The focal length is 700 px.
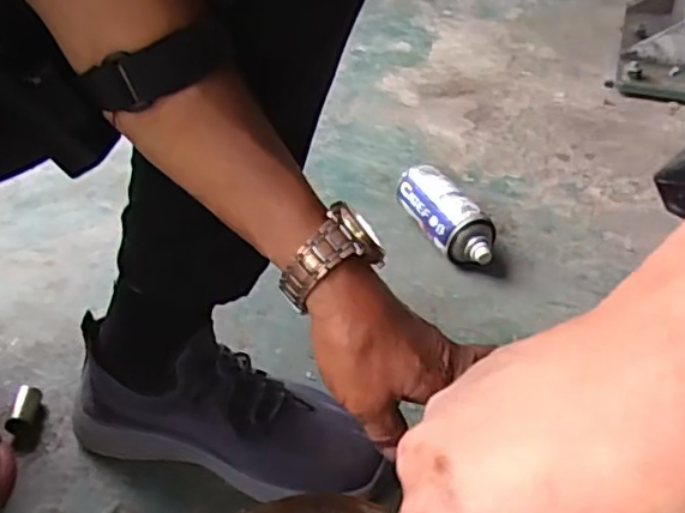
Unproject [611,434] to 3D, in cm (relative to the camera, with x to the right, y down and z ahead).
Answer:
(6.1, 4.1, 15.7)

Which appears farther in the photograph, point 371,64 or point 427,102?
point 371,64

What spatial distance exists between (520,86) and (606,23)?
43.7 cm

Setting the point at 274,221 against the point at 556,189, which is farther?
the point at 556,189

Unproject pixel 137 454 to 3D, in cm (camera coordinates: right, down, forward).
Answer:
(-16.7, 16.2, 57.6)

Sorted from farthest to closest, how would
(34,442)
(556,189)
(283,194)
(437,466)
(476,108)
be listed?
(476,108)
(556,189)
(34,442)
(283,194)
(437,466)

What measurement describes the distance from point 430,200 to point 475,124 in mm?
347

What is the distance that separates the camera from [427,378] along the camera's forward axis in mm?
362

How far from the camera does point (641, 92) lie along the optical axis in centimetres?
114.3

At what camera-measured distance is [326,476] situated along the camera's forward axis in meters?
0.525

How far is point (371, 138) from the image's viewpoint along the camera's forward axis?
3.403 feet

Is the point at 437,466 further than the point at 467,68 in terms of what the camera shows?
No

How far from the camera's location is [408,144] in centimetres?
102.8

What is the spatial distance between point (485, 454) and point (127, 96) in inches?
9.77

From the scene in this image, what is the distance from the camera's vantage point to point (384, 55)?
1.317 m

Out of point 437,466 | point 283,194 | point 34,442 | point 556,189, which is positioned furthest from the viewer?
point 556,189

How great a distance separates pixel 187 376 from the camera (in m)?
0.509

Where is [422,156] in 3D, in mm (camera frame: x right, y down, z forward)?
(116, -144, 999)

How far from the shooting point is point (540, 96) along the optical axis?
1169 mm

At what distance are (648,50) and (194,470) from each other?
1.035 metres

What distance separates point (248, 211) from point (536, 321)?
449 millimetres

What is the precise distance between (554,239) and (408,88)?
0.473 metres

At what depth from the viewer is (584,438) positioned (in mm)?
160
